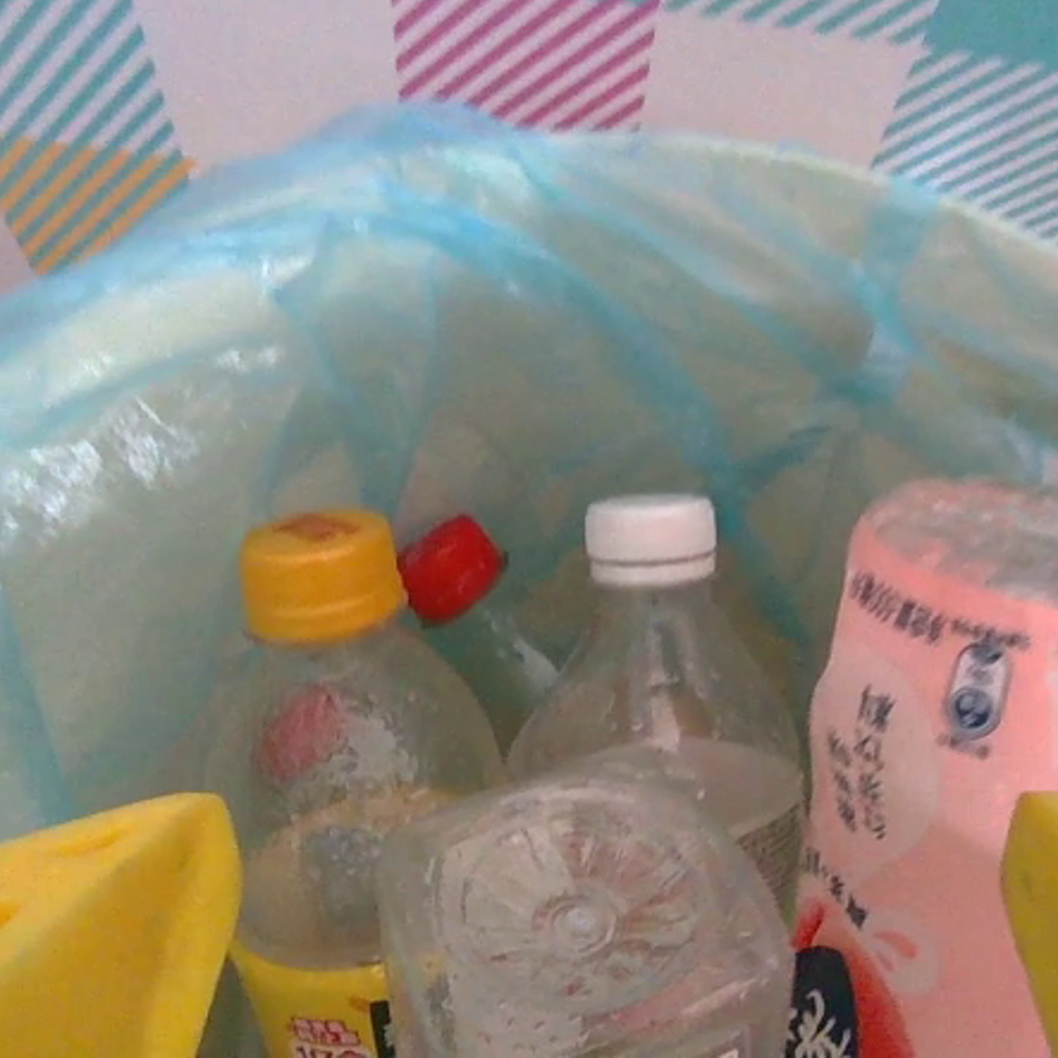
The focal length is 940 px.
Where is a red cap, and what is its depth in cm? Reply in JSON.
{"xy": [452, 567], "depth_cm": 24.1}
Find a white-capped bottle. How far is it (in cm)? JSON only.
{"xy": [629, 662], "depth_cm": 21.3}
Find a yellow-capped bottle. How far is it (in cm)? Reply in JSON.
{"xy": [352, 734], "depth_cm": 17.8}
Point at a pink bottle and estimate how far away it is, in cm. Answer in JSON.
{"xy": [1032, 638], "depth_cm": 13.2}
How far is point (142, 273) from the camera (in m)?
0.155
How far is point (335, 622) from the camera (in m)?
0.179
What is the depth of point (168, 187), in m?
0.378
